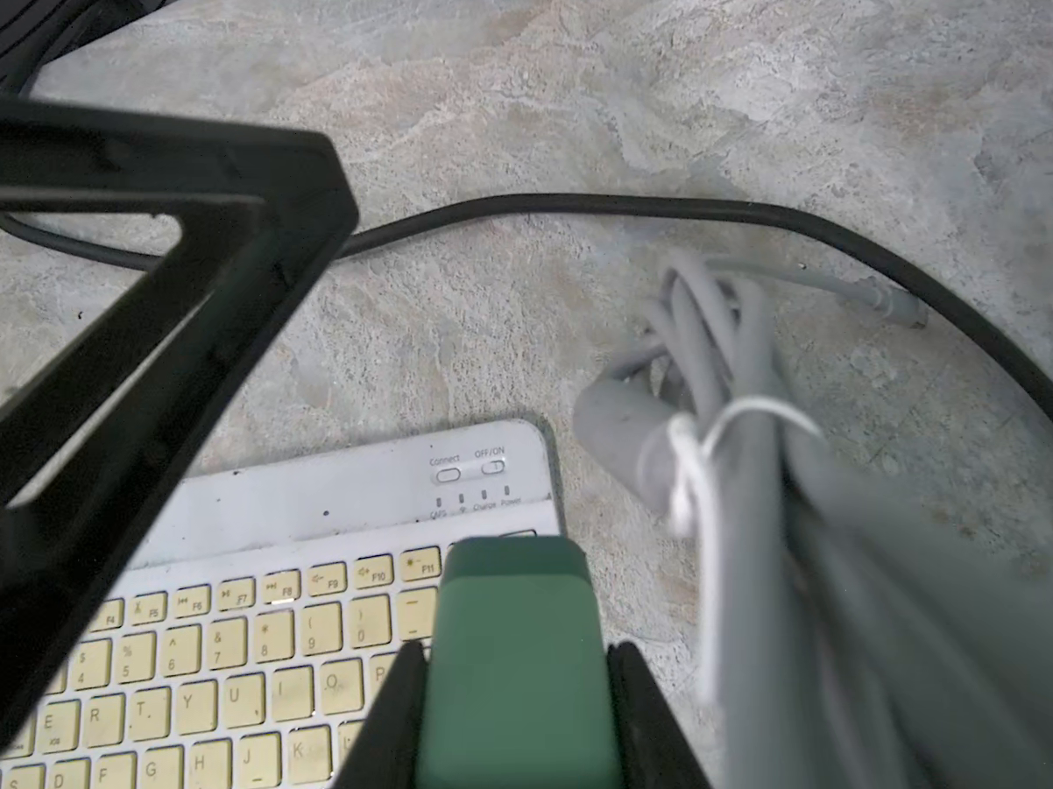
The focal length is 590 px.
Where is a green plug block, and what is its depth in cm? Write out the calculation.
Location: (520, 770)
Edges: (424, 705), (611, 705)
Size in the image = 611 − 424 = 187 px
Actual size ≈ 2.4 cm
Distance from the camera = focal length × actual size ÷ size in the image = 590 × 2.4 ÷ 187 = 7.6 cm
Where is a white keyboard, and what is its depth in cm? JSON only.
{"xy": [175, 758], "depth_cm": 19.3}
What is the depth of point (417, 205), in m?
0.246
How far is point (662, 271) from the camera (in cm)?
21.8
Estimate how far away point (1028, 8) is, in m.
0.231
